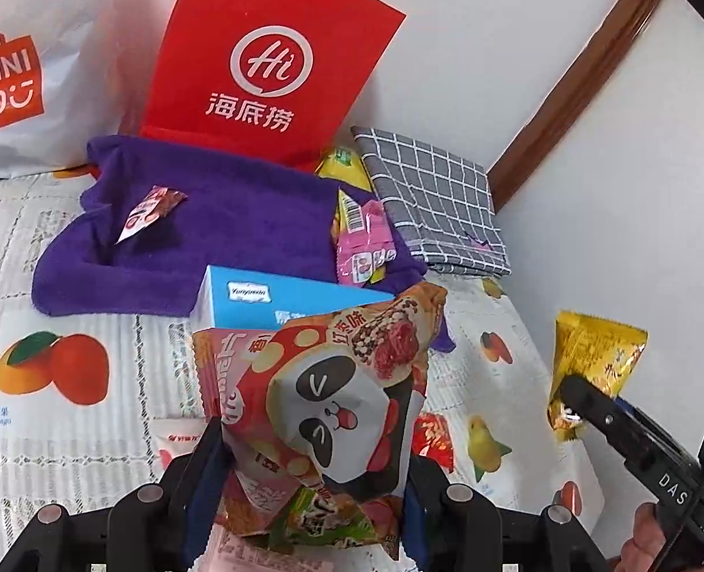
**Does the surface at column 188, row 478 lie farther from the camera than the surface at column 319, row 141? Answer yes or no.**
No.

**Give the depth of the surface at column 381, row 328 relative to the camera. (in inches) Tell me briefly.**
Roughly 3.7 inches.

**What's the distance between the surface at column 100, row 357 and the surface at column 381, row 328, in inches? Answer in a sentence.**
I'd say 7.7 inches.

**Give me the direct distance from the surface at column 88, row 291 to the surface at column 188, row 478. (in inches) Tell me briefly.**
Roughly 7.2 inches in a straight line.

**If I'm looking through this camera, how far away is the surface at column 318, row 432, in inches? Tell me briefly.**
3.3 inches from the camera.

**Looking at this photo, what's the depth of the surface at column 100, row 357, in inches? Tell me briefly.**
Approximately 7.2 inches.

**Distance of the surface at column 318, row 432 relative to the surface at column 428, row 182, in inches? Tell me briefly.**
21.7 inches or so.

